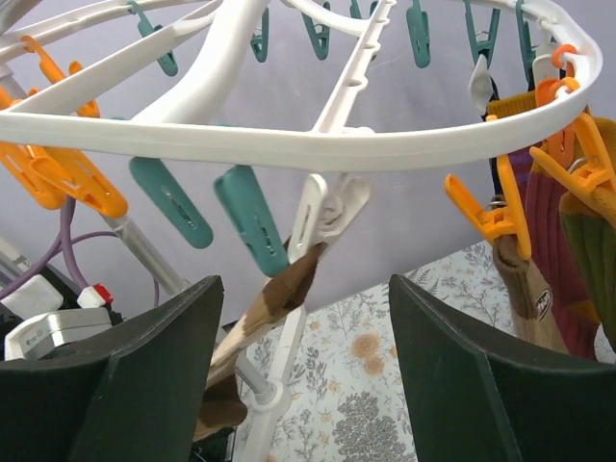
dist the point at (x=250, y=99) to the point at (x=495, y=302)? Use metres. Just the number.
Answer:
0.454
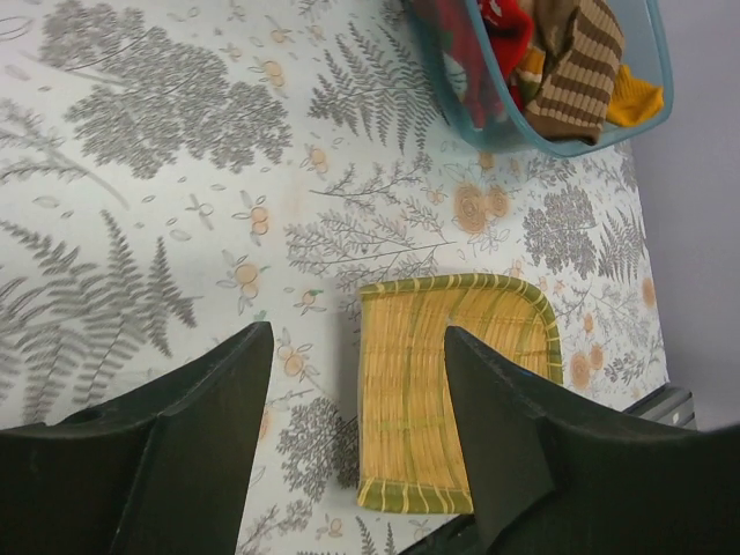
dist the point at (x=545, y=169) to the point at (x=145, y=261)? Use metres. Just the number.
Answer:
0.402
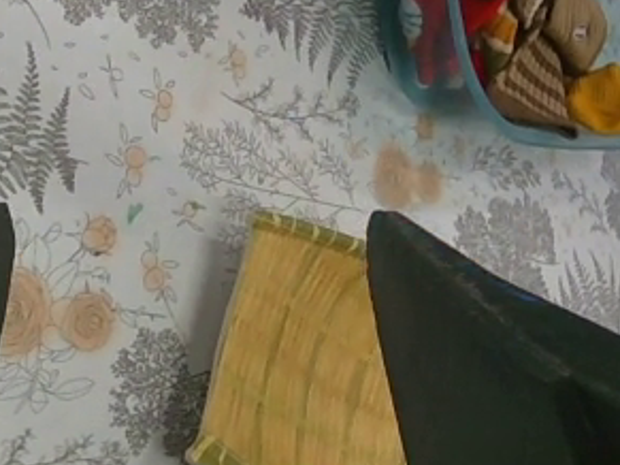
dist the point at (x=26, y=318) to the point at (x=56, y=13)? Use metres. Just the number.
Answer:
0.140
